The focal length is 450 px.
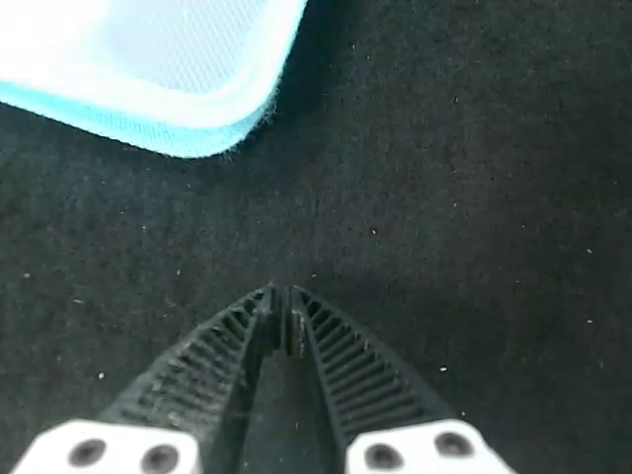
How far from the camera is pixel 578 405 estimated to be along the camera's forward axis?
13.8cm

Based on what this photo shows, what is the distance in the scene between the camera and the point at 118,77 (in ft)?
0.42

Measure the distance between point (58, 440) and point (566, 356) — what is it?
138mm

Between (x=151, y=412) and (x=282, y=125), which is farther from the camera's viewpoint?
(x=282, y=125)

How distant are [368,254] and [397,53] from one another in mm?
70

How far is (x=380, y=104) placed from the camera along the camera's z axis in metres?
0.15

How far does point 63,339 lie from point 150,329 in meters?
0.03

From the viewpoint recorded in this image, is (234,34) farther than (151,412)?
Yes

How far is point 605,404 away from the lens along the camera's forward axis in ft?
0.45

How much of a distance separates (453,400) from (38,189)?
147mm

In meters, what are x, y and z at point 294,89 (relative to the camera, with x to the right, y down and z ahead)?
(-0.005, -0.048, 0.152)

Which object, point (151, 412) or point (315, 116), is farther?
point (315, 116)

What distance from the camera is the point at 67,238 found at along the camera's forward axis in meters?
0.14

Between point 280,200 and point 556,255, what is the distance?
91mm

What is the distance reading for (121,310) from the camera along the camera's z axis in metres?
0.14

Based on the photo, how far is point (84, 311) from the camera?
140mm

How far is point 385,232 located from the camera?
14.5cm

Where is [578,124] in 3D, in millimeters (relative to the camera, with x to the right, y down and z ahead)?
(90, -36, 152)

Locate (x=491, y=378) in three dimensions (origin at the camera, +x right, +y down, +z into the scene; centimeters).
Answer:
(5.6, 4.6, 13.9)

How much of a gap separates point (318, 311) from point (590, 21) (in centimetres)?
14.1

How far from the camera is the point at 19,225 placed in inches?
5.62
